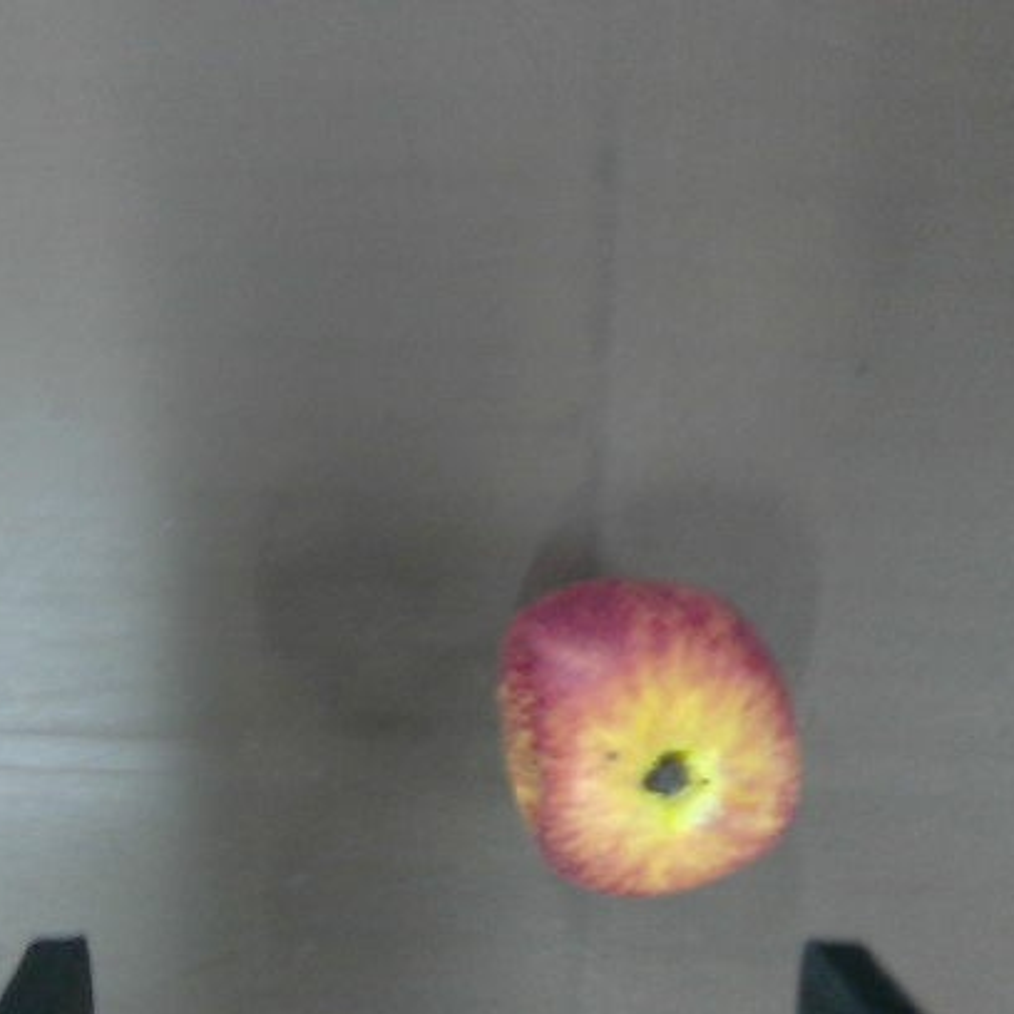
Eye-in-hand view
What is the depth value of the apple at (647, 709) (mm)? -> 237 millimeters.
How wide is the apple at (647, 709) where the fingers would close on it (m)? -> 0.061 meters.
